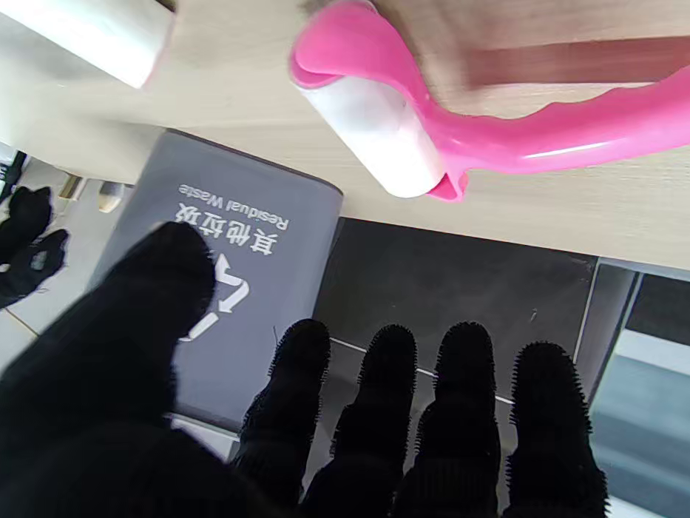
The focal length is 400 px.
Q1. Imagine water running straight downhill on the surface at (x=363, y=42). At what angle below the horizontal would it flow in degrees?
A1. 88

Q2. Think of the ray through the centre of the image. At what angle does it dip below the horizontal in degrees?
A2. 10

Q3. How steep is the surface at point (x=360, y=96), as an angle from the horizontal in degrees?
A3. 39

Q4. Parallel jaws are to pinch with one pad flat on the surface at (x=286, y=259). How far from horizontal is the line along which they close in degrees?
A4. 2

